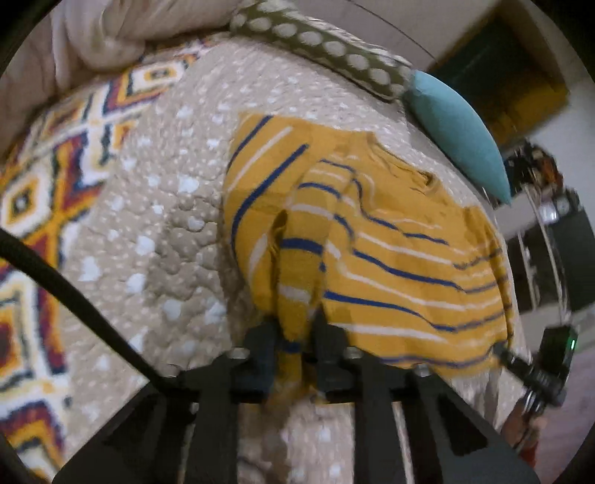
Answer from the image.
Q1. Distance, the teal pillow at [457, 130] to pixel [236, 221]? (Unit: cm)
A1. 53

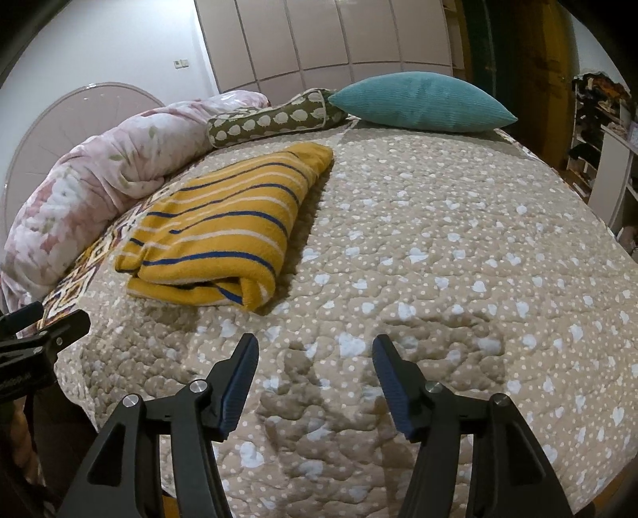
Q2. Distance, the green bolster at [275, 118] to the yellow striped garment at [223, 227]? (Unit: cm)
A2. 52

